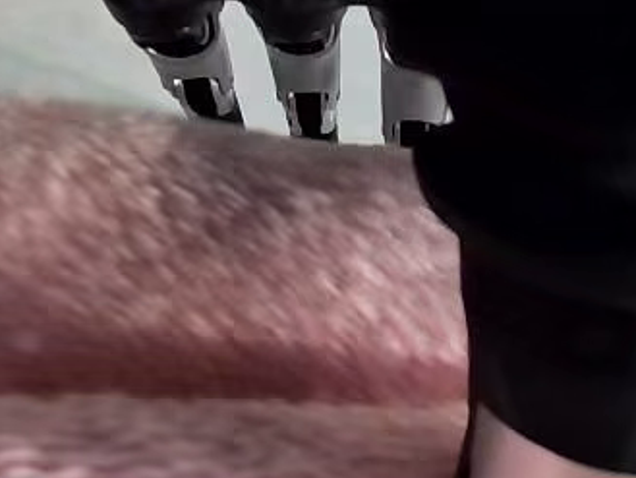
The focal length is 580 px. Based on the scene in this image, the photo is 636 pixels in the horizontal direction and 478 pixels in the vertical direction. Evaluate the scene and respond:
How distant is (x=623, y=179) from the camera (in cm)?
5.7

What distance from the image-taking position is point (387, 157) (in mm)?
130

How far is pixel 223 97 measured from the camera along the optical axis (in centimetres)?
13.8

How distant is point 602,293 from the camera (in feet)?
0.195

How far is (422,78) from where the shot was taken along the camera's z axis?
0.402 ft

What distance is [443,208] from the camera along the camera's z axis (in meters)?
0.070

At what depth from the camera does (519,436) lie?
77 millimetres

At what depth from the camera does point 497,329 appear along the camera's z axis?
0.073 m

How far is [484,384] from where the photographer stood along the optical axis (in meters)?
0.080
